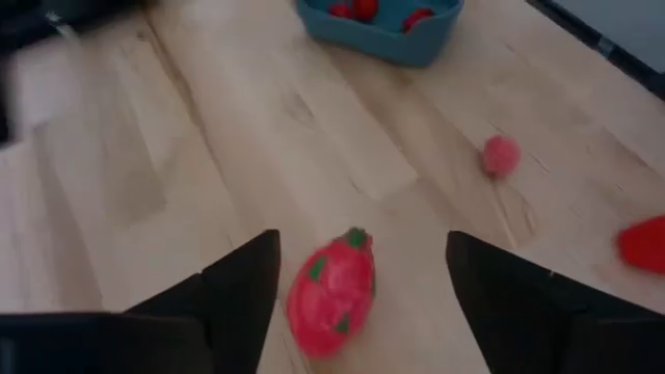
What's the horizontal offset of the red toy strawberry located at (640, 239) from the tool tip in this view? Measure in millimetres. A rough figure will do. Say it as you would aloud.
one hundred eighty-one millimetres right

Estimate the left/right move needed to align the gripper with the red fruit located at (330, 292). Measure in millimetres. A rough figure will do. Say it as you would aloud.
twelve millimetres left

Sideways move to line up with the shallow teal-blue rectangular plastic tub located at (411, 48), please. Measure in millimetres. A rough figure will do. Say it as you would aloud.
fifty-three millimetres right

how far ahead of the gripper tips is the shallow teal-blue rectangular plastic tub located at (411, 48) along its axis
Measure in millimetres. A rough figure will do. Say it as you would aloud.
two hundred three millimetres

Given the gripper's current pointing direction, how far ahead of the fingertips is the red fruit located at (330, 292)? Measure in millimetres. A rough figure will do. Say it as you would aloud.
fifty-five millimetres

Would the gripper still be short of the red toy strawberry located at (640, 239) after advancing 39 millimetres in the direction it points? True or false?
true

